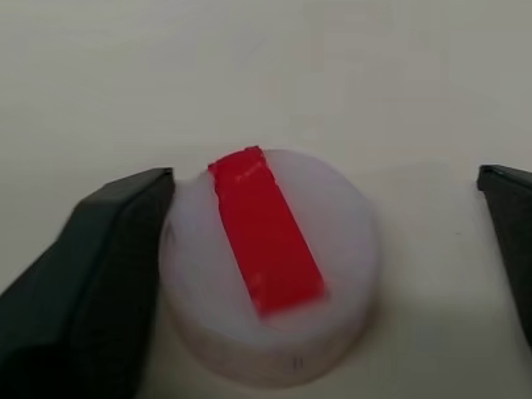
<question>What's the cap's width? No need to be exact. Say it as you would aloud.</question>
<answer>Four centimetres</answer>
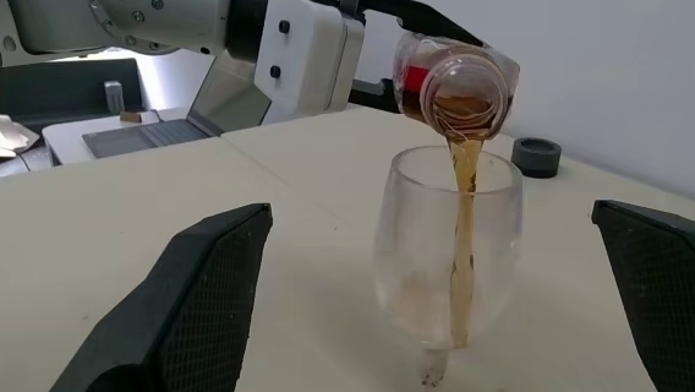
<question>What's the small dark cap's width? No need to be exact. Say it as you would aloud.</question>
<answer>Six centimetres</answer>
